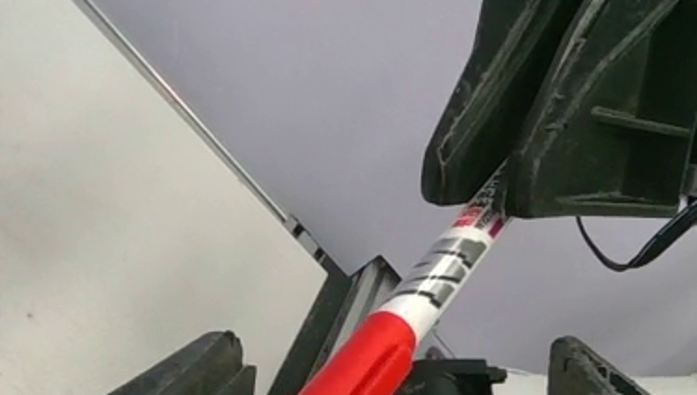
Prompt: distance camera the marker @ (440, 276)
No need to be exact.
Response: Roughly 154mm

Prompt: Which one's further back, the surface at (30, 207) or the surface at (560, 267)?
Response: The surface at (560, 267)

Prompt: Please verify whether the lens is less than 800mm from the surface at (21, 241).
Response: Yes

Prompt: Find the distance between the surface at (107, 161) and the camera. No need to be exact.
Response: Roughly 590mm

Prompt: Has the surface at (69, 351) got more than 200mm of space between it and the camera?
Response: Yes

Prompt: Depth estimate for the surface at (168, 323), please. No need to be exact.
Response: Roughly 541mm

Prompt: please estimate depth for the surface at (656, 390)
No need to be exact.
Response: Roughly 476mm

